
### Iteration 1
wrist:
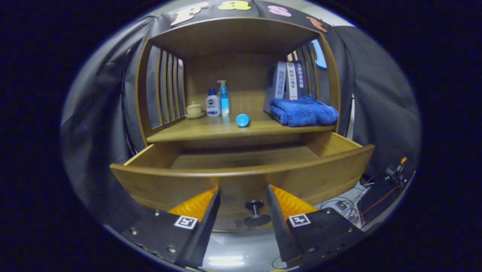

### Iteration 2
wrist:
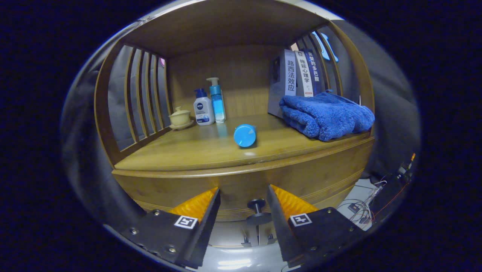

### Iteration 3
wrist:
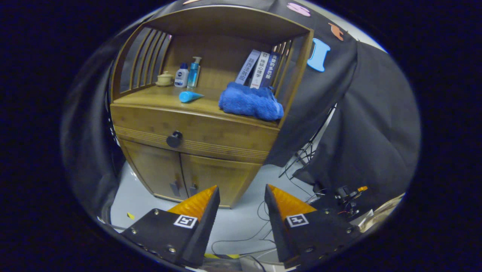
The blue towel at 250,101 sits 11.4 in from the camera.
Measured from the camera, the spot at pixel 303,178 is 43.3 in away.
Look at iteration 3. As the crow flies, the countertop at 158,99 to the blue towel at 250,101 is 11.4 in.
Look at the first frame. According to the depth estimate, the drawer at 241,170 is 5.3 in from the camera.
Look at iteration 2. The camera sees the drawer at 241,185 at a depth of 5.5 in.
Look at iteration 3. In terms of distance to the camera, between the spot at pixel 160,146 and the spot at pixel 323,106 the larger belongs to the spot at pixel 323,106.
